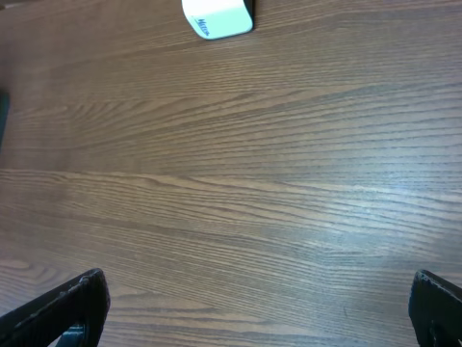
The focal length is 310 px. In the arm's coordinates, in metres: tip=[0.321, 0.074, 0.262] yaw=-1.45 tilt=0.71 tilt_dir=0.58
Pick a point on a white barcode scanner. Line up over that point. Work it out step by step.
White barcode scanner: at (219, 18)
Where the gripper would land: (345, 249)
Gap right in the image ≈ -0.151 m
Gap up in the image ≈ 0.302 m
Image right, in the arm's axes = (cos(yaw), sin(yaw)) = (cos(-1.45), sin(-1.45)) = (0.121, -0.993)
Image up, in the arm's axes = (-sin(yaw), cos(yaw)) = (0.993, 0.121)
Move = gap right * image right + gap up * image up = -0.151 * (0.121, -0.993) + 0.302 * (0.993, 0.121) = (0.282, 0.186) m
Target = tip + move = (0.321, 0.074) + (0.282, 0.186) = (0.603, 0.260) m
Distance to move = sqrt(0.282^2 + 0.186^2) = 0.338 m
Lined up before moving (within 0.02 m)? 0.338 >= 0.02, so no
